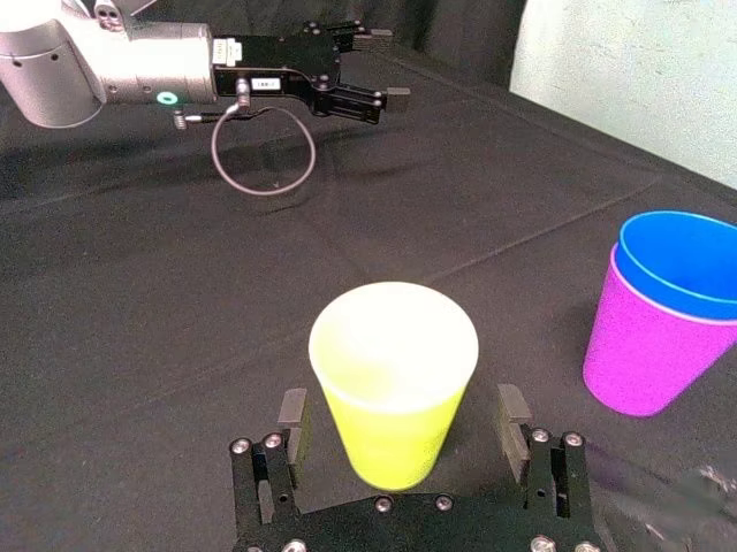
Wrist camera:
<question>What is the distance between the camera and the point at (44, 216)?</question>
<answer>Around 15.3 inches</answer>
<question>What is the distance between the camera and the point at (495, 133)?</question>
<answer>Around 19.8 inches</answer>
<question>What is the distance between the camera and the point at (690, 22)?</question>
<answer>Around 24.6 inches</answer>
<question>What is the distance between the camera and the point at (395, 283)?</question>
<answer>Around 7.7 inches</answer>
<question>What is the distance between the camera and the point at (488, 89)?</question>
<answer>Around 24.0 inches</answer>
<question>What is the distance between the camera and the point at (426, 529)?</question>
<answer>Around 4.5 inches</answer>
